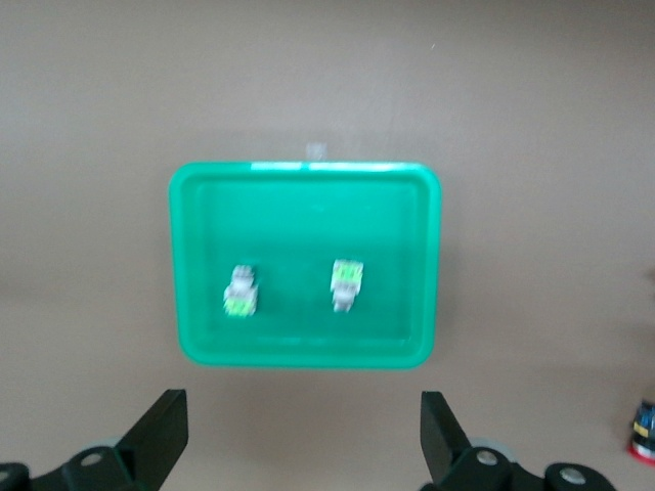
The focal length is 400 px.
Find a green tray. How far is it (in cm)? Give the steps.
Pixel: (282, 219)
Endpoints: (174, 264), (437, 266)
Size in the image = √((437 − 174)² + (266 − 264)²) = 263 px
Physical size ≈ 33.0 cm
Depth = focal length × physical size / size in the image = 400 × 33.0 / 263 = 50.2 cm
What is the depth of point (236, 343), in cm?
54.6
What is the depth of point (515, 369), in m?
0.546
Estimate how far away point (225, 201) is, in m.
0.515
